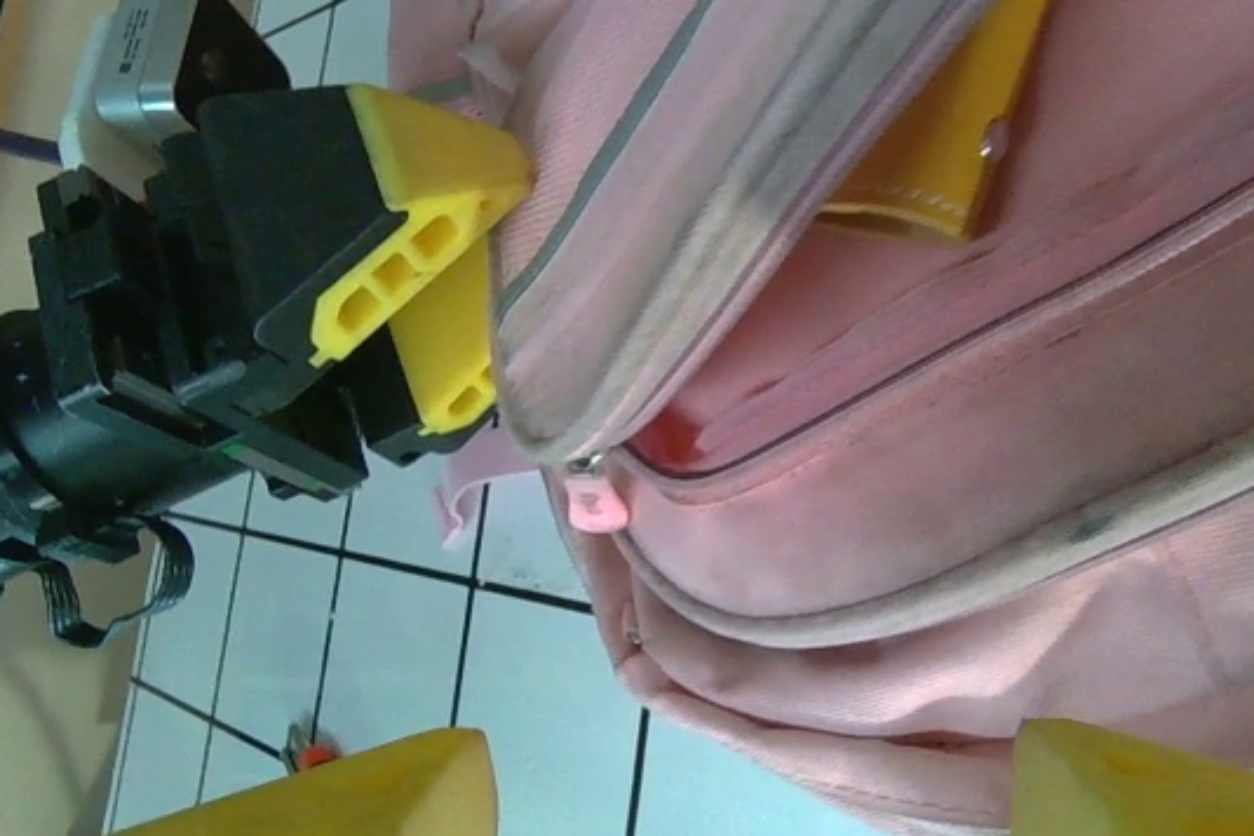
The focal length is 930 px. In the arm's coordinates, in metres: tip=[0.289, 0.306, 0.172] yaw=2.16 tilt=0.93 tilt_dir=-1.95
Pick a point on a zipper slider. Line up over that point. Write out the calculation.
Zipper slider: pixel (595, 506)
Where the gripper would land: (1160, 713)
Error right in the picture: about -0.092 m
Error up in the picture: about 0.047 m
Picture right, in the arm's axes = (cos(yaw), sin(yaw)) = (cos(2.16), sin(2.16)) = (-0.556, 0.831)
Picture up, in the arm's axes = (-sin(yaw), cos(yaw)) = (-0.831, -0.556)
Move = error right * picture right + error up * picture up = -0.092 * (-0.556, 0.831) + 0.047 * (-0.831, -0.556) = (0.012, -0.103) m
Target = tip + move = (0.289, 0.306) + (0.012, -0.103) = (0.301, 0.203) m
Distance to move = sqrt(0.012^2 + (-0.103)^2) = 0.104 m
Lined up before the move (within 0.02 m)? 0.104 >= 0.02, so no
